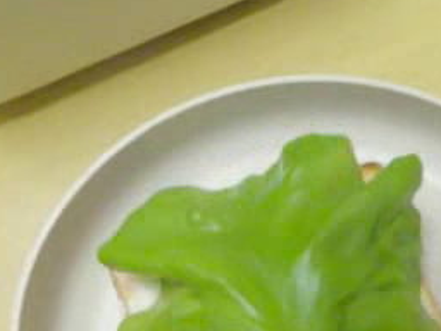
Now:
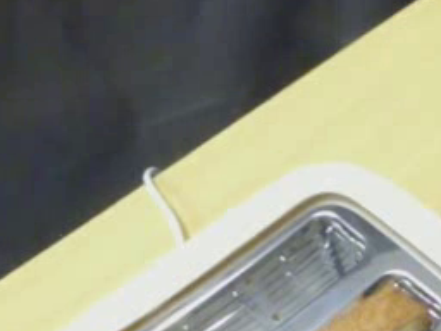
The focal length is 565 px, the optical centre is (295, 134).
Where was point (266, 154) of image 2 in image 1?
out of view
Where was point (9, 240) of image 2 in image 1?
out of view
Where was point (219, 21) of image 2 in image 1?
out of view
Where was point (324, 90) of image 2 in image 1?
out of view
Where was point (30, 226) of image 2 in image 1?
out of view
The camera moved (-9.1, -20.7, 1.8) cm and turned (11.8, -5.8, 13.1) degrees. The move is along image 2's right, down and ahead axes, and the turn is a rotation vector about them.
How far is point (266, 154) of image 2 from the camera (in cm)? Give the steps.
In image 1: out of view, so can't triangulate
Depth by eye ≈ 46.7 cm
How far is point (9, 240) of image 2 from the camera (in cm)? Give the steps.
In image 1: out of view, so can't triangulate
Depth by eye ≈ 75.6 cm
